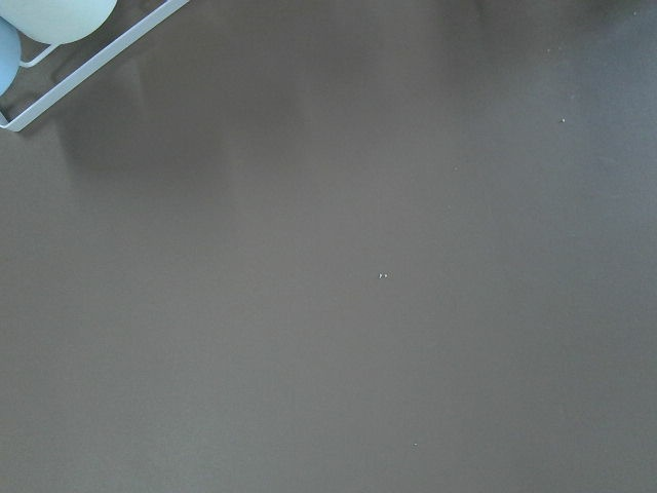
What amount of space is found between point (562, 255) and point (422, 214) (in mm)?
108

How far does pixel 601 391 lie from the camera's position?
35.8 centimetres

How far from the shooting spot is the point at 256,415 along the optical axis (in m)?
0.364

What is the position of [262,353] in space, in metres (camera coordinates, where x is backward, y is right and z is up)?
(-0.362, -0.050, -0.079)

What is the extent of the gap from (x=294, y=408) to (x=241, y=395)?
0.041 meters

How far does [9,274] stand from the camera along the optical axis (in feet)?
1.190

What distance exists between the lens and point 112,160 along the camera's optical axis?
0.358 metres

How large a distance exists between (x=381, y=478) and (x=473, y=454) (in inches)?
2.85

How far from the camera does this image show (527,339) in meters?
0.358

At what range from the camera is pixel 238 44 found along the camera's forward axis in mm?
353

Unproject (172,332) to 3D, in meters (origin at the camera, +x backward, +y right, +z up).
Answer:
(-0.362, -0.118, -0.063)

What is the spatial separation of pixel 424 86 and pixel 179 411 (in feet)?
1.003

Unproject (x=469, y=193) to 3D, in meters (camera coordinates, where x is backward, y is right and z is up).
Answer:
(-0.354, 0.104, 0.041)

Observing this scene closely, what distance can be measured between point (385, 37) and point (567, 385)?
293 millimetres

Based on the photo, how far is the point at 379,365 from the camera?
36.0 centimetres

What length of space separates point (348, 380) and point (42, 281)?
0.801 feet

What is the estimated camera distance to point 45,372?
0.365 m

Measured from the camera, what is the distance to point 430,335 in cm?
35.9
